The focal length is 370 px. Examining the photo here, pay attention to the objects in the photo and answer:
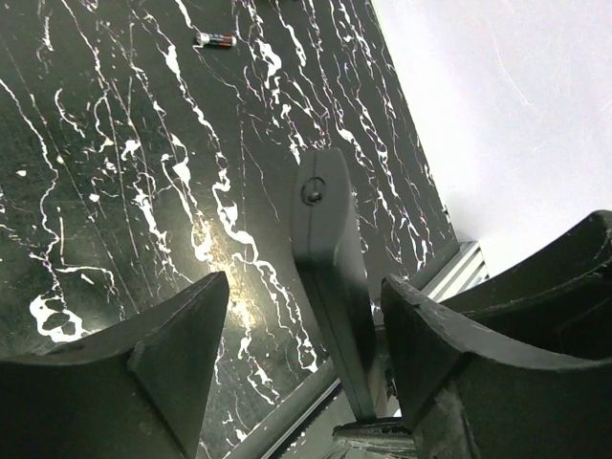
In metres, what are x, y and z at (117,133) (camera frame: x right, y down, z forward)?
(-0.162, -0.085, 0.314)

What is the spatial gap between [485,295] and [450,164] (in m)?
0.589

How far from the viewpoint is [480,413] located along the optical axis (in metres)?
0.065

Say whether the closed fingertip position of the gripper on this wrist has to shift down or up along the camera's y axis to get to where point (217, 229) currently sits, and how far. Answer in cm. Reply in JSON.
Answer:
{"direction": "up", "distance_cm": 2.2}

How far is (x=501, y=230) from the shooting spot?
680 millimetres

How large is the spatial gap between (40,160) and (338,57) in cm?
39.2

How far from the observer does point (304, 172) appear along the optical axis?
8.8 centimetres

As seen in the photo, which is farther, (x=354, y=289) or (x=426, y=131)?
(x=426, y=131)

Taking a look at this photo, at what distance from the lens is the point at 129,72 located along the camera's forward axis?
1.075 feet

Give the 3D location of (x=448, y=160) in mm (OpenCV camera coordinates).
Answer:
(261, -134, 684)

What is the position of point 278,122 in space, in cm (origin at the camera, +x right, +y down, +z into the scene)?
(-3.3, -12.8, 43.3)

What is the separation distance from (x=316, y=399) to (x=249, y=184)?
25.4 centimetres

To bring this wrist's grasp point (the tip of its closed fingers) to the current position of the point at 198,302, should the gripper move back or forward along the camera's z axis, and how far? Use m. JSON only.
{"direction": "back", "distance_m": 0.037}

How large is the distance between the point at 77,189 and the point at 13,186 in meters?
0.040

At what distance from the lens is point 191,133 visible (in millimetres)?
359

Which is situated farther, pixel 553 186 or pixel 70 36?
pixel 553 186

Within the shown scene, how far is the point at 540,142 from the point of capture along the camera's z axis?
57.8cm

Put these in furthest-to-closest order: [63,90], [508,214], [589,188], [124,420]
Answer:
[508,214] > [589,188] > [63,90] > [124,420]

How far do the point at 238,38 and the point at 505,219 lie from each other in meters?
0.537

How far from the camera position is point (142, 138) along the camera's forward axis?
32.8 cm

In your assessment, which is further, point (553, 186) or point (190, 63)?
point (553, 186)

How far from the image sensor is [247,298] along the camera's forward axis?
0.376 metres

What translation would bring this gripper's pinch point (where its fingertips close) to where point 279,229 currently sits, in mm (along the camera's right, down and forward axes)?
(-29, -24, 265)

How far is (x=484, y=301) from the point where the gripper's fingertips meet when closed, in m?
0.074

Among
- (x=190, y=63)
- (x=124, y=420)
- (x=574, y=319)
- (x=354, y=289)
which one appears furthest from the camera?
(x=190, y=63)

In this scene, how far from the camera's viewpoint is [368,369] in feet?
0.396

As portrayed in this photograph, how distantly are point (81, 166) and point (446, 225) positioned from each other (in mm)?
556
